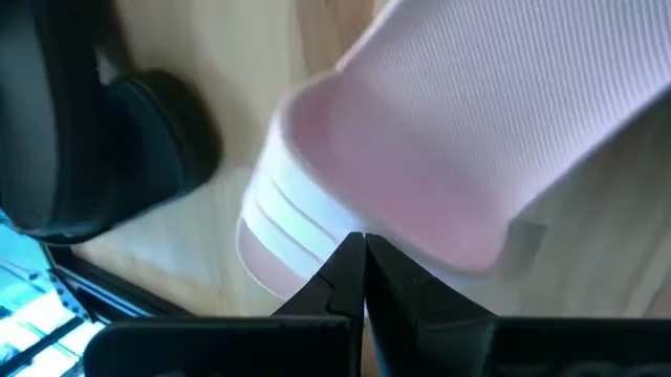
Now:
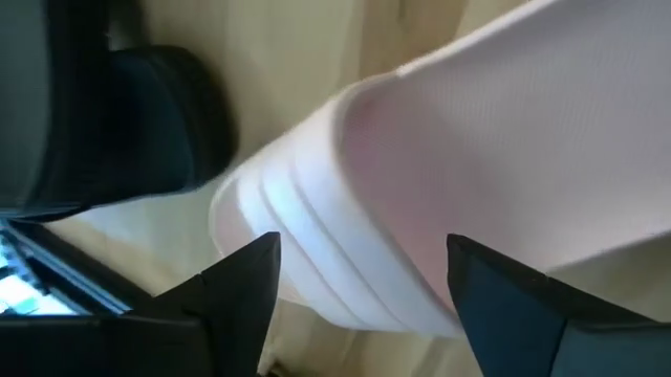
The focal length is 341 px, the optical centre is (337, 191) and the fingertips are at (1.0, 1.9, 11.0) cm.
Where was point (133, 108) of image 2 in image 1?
[129, 130]
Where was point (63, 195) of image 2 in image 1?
[77, 215]
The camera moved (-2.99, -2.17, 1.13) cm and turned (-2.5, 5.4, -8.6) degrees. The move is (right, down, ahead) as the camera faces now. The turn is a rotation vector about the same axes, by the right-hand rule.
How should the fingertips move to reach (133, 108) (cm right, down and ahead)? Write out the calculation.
Same point in image 1: (129, 130)
Lens distortion: small
With the camera's turn undone = (129, 130) rotated by (2.5, -5.4, 8.6) degrees = (93, 75)
Disparity in x = 93 - 133 = -40 px
Pixels from centre = 93 - 337 = -244 px
Depth = (focal length * move right - pixels from centre * move ahead) / disparity = (341 * (-2.99) - (-244) * 1.13) / (-40) = (-1019.59 - (-275.72)) / (-40) = -743.87 / (-40) = 18.6 cm
Right of the camera ≈ -11.3 cm
Down from the camera ≈ -4.6 cm
From the fingertips = (right, down, depth) - fingertips = (-11.3, -4.6, 18.6) - (1.0, 1.9, 11.0) = (-12.3, -6.5, 7.6) cm
Between the fingers? no
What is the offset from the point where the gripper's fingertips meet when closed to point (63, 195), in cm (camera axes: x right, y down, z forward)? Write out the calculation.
Same point in image 1: (77, 215)
Lens distortion: small
With the camera's turn undone = (77, 215) rotated by (2.5, -5.4, 8.6) degrees = (22, 157)
Disparity in x = 22 - 63 = -41 px
Pixels from centre = 22 - 337 = -315 px
Depth = (focal length * move right - pixels from centre * move ahead) / disparity = (341 * (-2.99) - (-315) * 1.13) / (-41) = (-1019.59 - (-355.95)) / (-41) = -663.64 / (-41) = 16.2 cm
Right of the camera ≈ -13.2 cm
Down from the camera ≈ 0.2 cm
From the fingertips = (right, down, depth) - fingertips = (-13.2, 0.2, 16.2) - (1.0, 1.9, 11.0) = (-14.2, -1.7, 5.2) cm
Between the fingers? no
